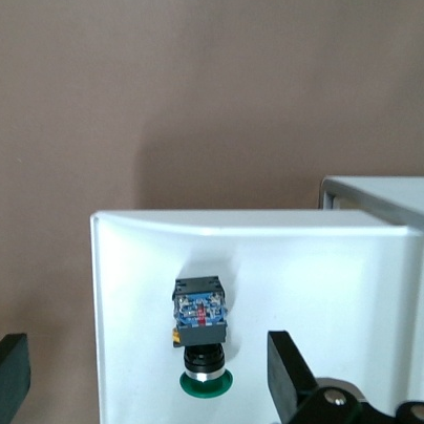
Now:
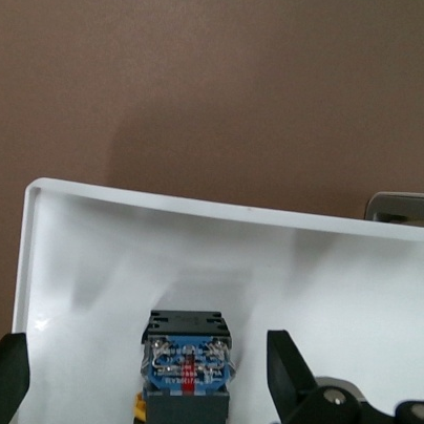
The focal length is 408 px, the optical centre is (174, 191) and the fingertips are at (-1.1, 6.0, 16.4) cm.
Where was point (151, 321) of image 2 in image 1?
[176, 287]
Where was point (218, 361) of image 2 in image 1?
[217, 305]
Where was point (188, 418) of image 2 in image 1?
[203, 338]
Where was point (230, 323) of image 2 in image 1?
[224, 282]
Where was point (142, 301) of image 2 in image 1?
[169, 273]
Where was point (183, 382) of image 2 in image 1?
[198, 319]
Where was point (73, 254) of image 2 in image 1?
[124, 252]
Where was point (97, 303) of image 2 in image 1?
[142, 278]
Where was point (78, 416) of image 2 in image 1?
[139, 345]
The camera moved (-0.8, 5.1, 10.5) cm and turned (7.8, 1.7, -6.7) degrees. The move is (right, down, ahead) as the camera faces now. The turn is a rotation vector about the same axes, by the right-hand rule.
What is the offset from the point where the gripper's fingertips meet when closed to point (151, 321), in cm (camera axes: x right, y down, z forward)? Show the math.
Match in image 1: (176, 287)
Lens distortion: small
Corrected for the turn = (176, 287) rotated by (-7.8, -1.7, 6.7) degrees = (149, 347)
Parallax in y = 347 − 321 = 26 px
Pixels from centre = 347 − 191 = 156 px
Depth = (focal length × move down − pixels from centre × move ahead) ÷ parallax = (408 × 5.1 − 156 × 10.5) ÷ 26 = (2080.8 − 1638) ÷ 26 = 442.8 ÷ 26 = 17.0 cm
Right of the camera = (x − centre x) × depth ÷ focal length = (151 − 174) × 17.0 ÷ 408 = -1.0 cm
Down from the camera = (y − centre y) × depth ÷ focal length = (321 − 191) × 17.0 ÷ 408 = 5.4 cm
From the fingertips = (right, down, depth) − fingertips = (-1.0, 5.4, 17.0) − (-1.1, 6.0, 16.4) = (0.1, -0.6, 0.6) cm
If I closed now, would that point be between the fingertips? maybe
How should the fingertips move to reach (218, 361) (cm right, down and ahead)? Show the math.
Match in image 1: (217, 305)
Lens distortion: small
Corrected for the turn = (217, 305) rotated by (-7.8, -1.7, 6.7) degrees = (189, 371)
Parallax in x = 189 − 218 = -29 px
Pixels from centre = 189 − 174 = 15 px
Depth = (focal length × move right − pixels from centre × move ahead) ÷ parallax = (408 × (-0.8) − 15 × 10.5) ÷ (-29) = (-326.4 − 157.5) ÷ (-29) = -483.9 ÷ (-29) = 16.7 cm
Right of the camera = (x − centre x) × depth ÷ focal length = (218 − 174) × 16.7 ÷ 408 = 1.8 cm
Down from the camera = (y − centre y) × depth ÷ focal length = (361 − 191) × 16.7 ÷ 408 = 7.0 cm
From the fingertips = (right, down, depth) − fingertips = (1.8, 7.0, 16.7) − (-1.1, 6.0, 16.4) = (2.9, 1.0, 0.3) cm
If I closed now, would that point be between the fingertips? maybe
